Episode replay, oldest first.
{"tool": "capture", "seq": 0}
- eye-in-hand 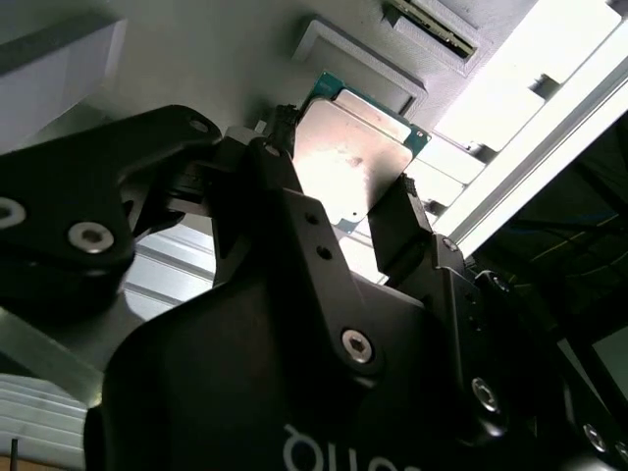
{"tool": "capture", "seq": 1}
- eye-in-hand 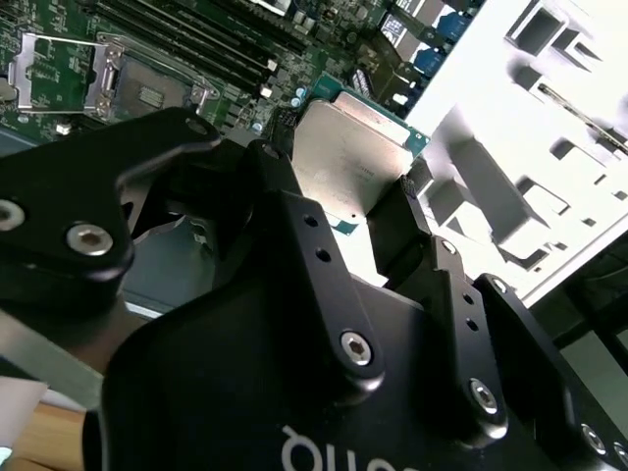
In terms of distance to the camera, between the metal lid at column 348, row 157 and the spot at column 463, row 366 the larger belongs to the metal lid at column 348, row 157.
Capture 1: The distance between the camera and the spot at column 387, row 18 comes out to 296 mm.
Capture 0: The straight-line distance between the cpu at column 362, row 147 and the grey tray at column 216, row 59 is 80 mm.
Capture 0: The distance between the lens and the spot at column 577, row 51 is 170 mm.
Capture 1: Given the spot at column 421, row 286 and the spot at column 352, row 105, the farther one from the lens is the spot at column 352, row 105.
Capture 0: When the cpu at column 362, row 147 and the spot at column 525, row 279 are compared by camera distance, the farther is the spot at column 525, row 279.
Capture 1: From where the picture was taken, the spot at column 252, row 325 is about 72 mm away.
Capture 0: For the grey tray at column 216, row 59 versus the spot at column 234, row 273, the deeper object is the grey tray at column 216, row 59.
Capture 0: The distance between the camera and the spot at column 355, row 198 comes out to 158 mm.
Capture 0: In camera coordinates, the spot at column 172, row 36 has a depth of 166 mm.
